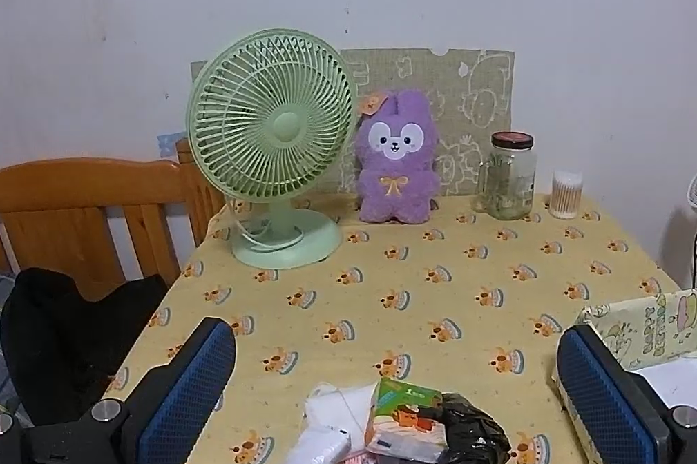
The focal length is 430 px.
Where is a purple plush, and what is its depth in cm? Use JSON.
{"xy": [396, 141], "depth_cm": 69.3}
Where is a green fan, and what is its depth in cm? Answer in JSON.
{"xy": [273, 106], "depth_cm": 46.7}
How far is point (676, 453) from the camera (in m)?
0.06
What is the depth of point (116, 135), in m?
0.73
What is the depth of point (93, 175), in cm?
72.9
